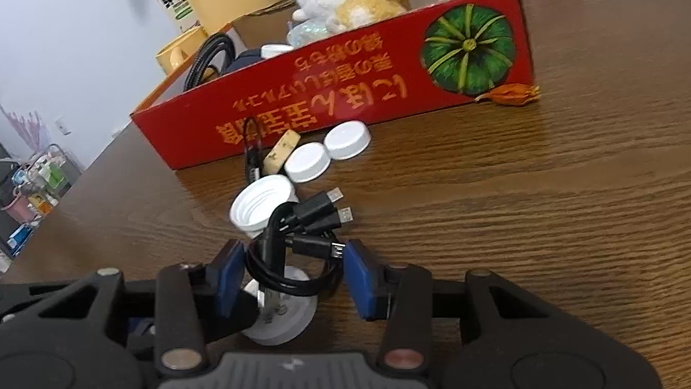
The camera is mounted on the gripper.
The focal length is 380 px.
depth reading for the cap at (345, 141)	243mm
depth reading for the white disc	140mm
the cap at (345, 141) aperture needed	30mm
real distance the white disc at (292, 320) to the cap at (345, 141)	132mm
